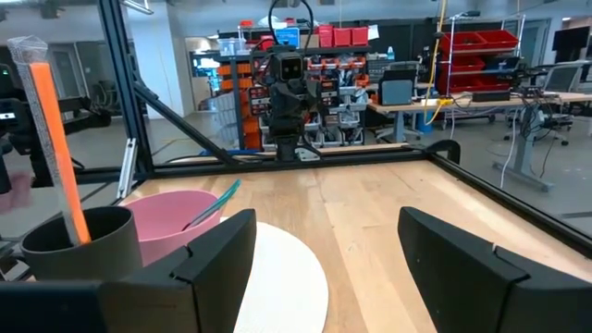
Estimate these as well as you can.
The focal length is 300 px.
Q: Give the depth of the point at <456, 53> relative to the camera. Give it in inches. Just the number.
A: 144.1
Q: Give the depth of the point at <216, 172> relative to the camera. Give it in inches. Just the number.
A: 29.5
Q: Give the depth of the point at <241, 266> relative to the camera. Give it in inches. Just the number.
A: 3.4
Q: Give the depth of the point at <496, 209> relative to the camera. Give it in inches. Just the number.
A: 19.6
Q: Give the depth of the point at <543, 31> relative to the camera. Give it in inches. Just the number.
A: 182.3
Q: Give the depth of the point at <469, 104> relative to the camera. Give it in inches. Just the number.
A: 89.2
